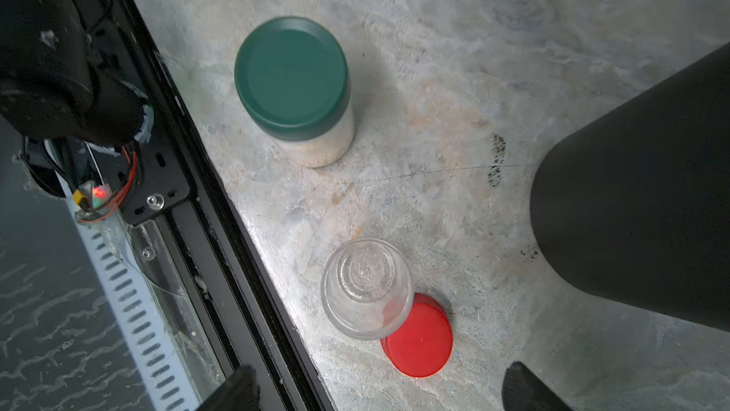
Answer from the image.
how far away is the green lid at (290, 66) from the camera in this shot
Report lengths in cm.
I'd say 21.2 centimeters.
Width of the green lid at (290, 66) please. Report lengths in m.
Looks like 0.080 meters.
